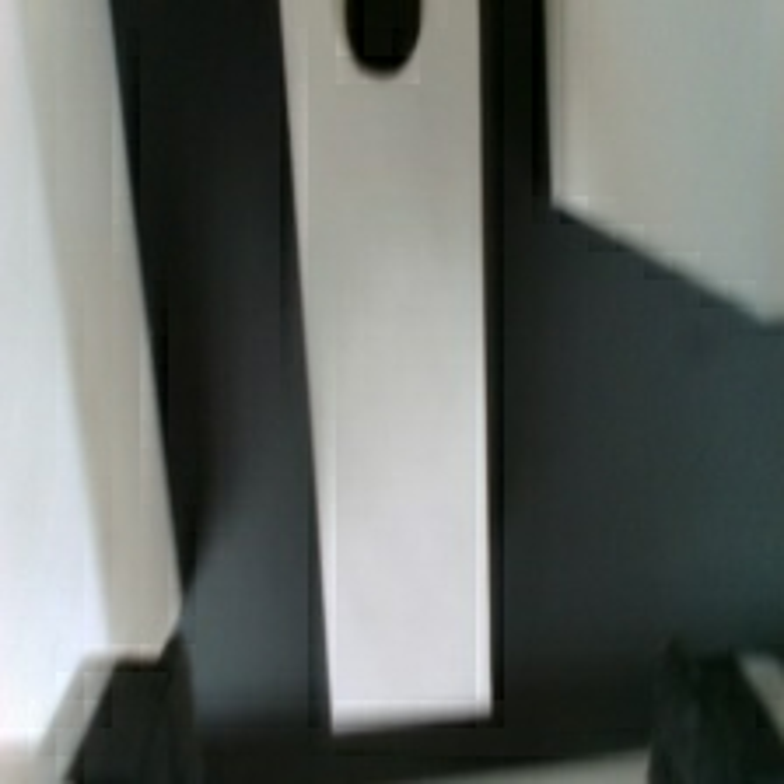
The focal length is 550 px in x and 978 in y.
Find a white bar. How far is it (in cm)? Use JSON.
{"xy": [386, 173], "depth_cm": 9.0}
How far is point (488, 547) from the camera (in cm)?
13.2
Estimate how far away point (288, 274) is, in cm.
12.2
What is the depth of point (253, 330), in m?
0.124
